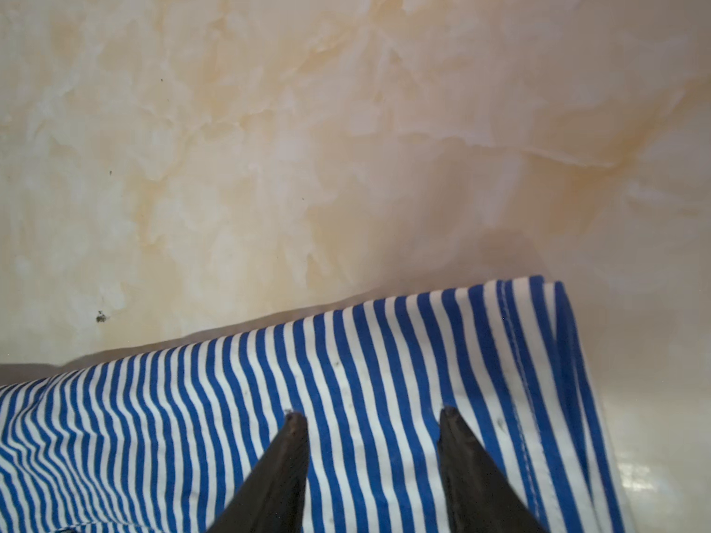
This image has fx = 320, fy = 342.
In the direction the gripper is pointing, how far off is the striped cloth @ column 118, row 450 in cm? About 4.0 cm
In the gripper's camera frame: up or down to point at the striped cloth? Down
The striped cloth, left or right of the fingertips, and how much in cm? 12.8 cm left
